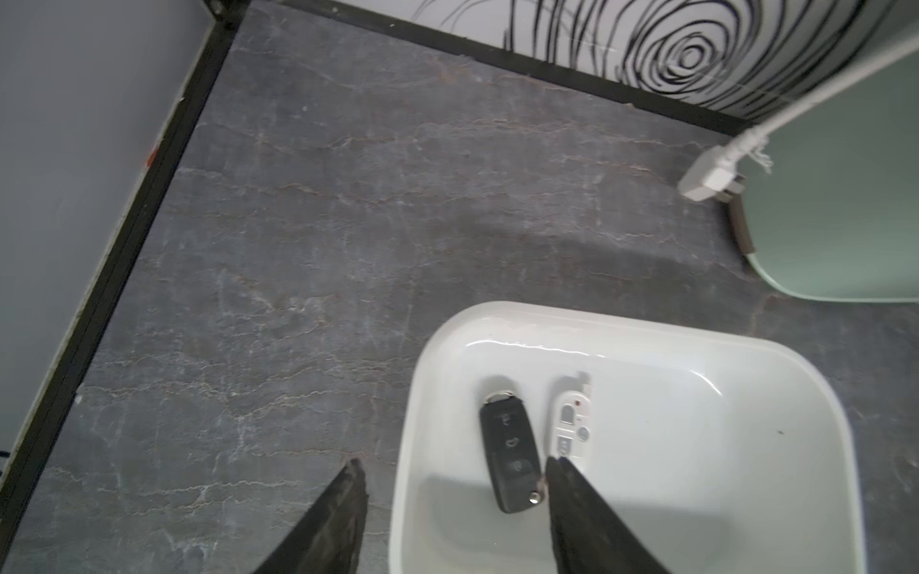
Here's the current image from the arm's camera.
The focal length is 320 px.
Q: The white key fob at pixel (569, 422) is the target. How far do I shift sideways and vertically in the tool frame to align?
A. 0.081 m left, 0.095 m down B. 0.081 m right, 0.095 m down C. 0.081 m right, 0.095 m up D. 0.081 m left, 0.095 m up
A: B
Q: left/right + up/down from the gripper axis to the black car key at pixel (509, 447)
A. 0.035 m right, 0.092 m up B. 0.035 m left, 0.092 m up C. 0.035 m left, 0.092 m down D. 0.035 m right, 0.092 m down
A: D
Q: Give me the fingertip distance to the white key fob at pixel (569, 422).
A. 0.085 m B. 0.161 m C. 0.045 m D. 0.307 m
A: B
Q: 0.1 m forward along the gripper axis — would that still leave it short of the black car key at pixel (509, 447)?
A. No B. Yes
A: A
